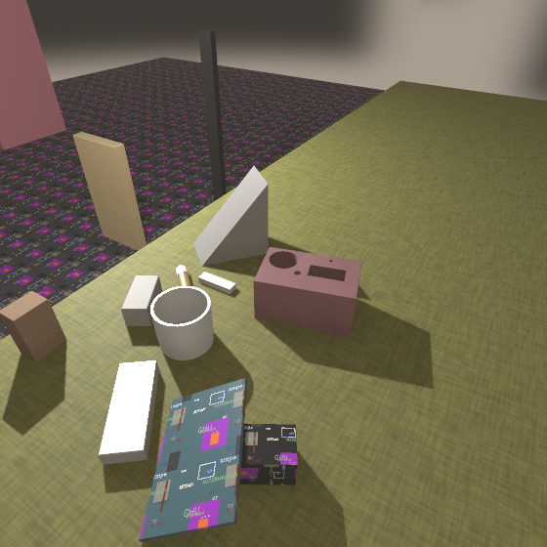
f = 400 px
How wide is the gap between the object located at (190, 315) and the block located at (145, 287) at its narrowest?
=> 2.2 cm
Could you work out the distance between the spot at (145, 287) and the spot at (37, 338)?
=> 14.9 cm
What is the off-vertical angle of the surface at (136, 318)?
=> 0°
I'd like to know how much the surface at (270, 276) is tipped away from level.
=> 0°
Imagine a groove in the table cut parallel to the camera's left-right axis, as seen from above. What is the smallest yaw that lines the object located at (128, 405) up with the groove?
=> 83°
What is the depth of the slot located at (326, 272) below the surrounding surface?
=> 1.6 cm
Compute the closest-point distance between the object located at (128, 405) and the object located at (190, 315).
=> 2.1 cm
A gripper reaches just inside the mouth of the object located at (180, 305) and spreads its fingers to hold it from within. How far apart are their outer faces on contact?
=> 6.8 cm
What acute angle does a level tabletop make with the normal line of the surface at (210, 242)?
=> 42°
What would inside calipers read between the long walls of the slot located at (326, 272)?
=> 2.5 cm
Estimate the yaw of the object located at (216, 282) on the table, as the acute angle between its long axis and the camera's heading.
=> 61°
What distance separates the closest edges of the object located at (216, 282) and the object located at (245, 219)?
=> 2.8 cm
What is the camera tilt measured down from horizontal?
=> 38°
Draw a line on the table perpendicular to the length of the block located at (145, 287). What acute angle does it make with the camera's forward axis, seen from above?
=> 90°
